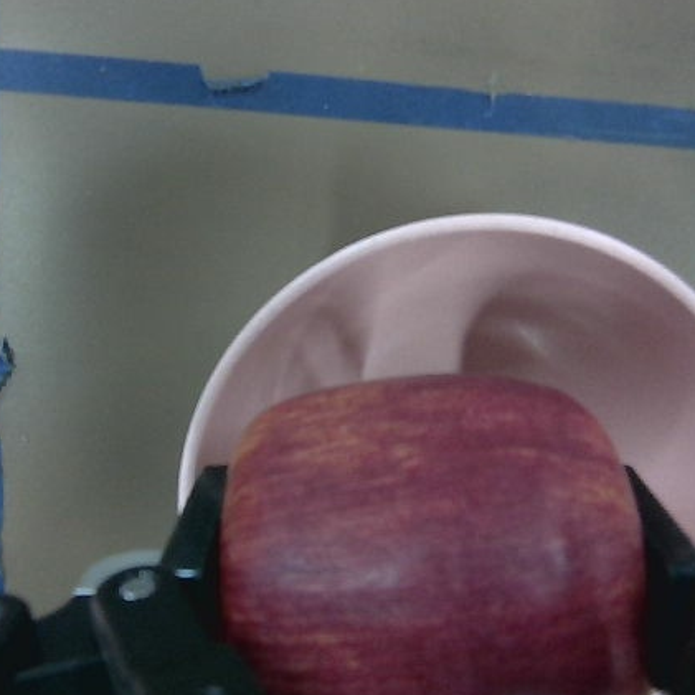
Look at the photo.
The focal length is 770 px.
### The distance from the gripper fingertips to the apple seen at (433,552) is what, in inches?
2 in

